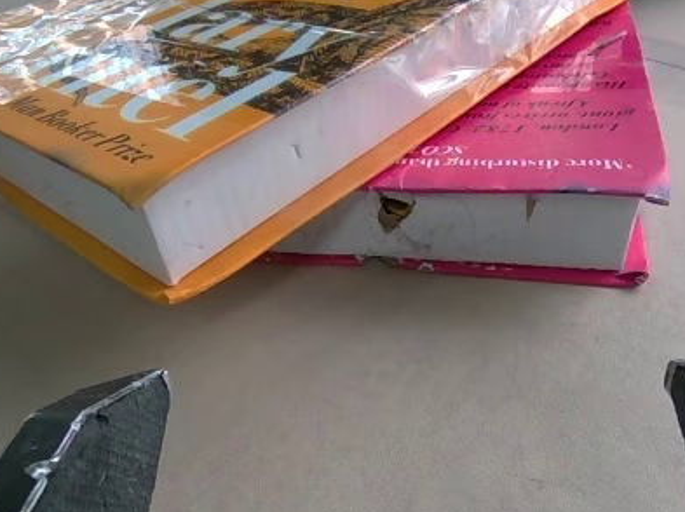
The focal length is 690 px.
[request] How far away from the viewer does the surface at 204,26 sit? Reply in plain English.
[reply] Depth: 0.197 m.
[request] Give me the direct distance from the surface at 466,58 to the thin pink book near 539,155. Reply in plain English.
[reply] Estimated: 0.035 m.
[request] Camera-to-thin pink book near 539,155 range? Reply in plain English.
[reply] I'd estimate 0.177 m.
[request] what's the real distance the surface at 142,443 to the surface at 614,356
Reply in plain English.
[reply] ~0.113 m
